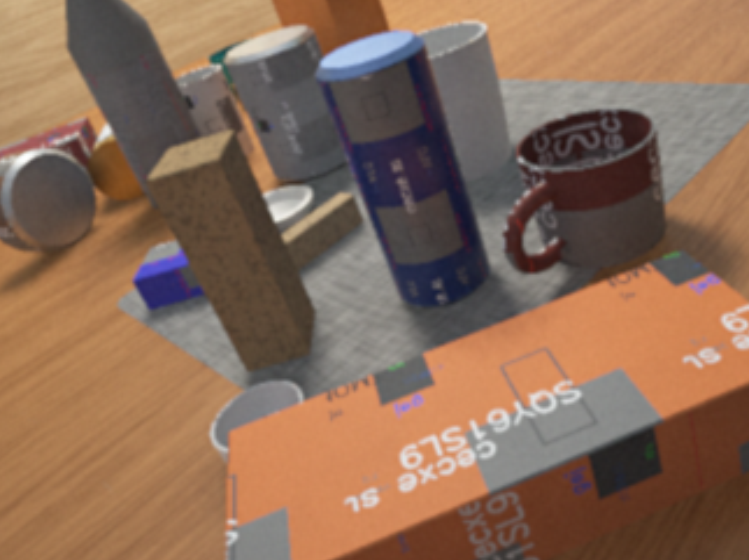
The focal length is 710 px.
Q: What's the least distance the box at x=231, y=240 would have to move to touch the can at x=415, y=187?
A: approximately 4.9cm
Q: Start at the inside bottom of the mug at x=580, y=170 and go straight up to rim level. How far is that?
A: approximately 5.6cm
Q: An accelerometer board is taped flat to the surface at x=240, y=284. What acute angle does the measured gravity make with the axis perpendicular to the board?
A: approximately 90°
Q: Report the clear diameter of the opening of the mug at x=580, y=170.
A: approximately 6.8cm
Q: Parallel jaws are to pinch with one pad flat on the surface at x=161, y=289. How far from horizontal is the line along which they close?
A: approximately 0°
